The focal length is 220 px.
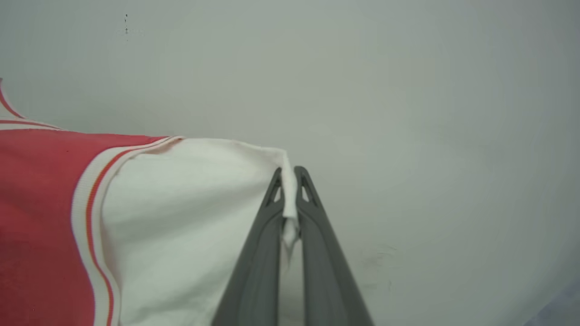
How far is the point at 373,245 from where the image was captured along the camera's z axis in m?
0.563

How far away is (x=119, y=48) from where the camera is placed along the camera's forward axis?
0.428m

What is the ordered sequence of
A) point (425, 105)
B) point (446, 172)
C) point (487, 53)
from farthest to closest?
point (446, 172), point (425, 105), point (487, 53)

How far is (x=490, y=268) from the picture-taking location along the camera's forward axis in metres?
0.580

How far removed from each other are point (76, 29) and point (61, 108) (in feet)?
0.593

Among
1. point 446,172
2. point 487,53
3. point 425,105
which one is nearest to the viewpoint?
point 487,53

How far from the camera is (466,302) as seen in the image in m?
0.626

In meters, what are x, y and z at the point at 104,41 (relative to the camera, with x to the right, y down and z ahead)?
(-0.369, -0.239, 0.425)

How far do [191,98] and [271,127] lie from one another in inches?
6.86

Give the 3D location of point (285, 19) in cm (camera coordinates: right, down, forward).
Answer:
(-0.7, -25.9, 39.9)

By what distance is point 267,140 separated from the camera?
477 mm

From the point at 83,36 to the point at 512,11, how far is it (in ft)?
2.549

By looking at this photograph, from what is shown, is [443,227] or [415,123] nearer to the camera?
[415,123]

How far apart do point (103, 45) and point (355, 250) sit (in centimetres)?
73.1

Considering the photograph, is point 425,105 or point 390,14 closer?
point 390,14

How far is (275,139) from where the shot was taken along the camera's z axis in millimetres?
475

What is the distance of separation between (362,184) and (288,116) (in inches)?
9.00

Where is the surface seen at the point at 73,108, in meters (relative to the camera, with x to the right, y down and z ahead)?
(-0.483, -0.117, 0.475)

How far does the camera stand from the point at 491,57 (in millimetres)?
356

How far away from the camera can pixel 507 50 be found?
1.138 ft

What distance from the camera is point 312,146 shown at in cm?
47.9

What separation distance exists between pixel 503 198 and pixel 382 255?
1.045 ft

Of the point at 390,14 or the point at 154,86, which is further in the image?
the point at 154,86
